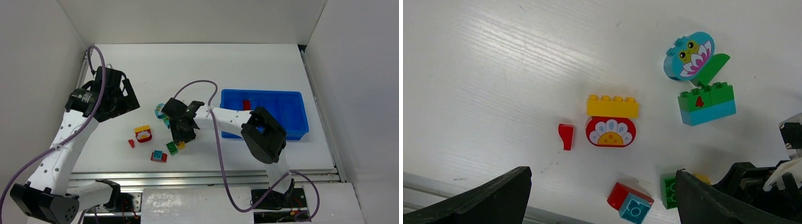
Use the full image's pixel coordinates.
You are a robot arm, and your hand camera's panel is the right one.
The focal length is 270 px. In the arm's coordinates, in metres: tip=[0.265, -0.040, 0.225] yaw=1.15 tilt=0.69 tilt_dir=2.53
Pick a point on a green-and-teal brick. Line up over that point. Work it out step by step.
Green-and-teal brick: at (707, 103)
Where the gripper would land: (584, 126)
Offset right in the image ≈ 0.158 m
Offset up in the image ≈ 0.030 m
Image right, in the arm's axes = (cos(yaw), sin(yaw)) = (cos(1.15), sin(1.15)) = (0.408, 0.913)
Image up, in the arm's axes = (-sin(yaw), cos(yaw)) = (-0.913, 0.408)
Move = offset right × image right + offset up × image up = 0.158 × (0.408, 0.913) + 0.030 × (-0.913, 0.408) = (0.037, 0.156) m
Target = tip + move = (0.265, -0.040) + (0.037, 0.156) = (0.302, 0.116) m
Length of the move = √(0.037² + 0.156²) = 0.160 m
Lined up already (within 0.02 m)? 0.160 ≥ 0.02, so no
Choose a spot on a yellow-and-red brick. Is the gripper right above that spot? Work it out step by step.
Yellow-and-red brick: at (612, 119)
Where the gripper would land: (584, 126)
Offset right in the image ≈ 0.035 m
Offset up in the image ≈ 0.010 m
Image right, in the arm's axes = (cos(yaw), sin(yaw)) = (cos(1.15), sin(1.15)) = (0.408, 0.913)
Image up, in the arm's axes = (-sin(yaw), cos(yaw)) = (-0.913, 0.408)
Move = offset right × image right + offset up × image up = 0.035 × (0.408, 0.913) + 0.010 × (-0.913, 0.408) = (0.005, 0.036) m
Target = tip + move = (0.265, -0.040) + (0.005, 0.036) = (0.270, -0.004) m
Length of the move = √(0.005² + 0.036²) = 0.036 m
Lined up (within 0.02 m)? 0.036 ≥ 0.02, so no
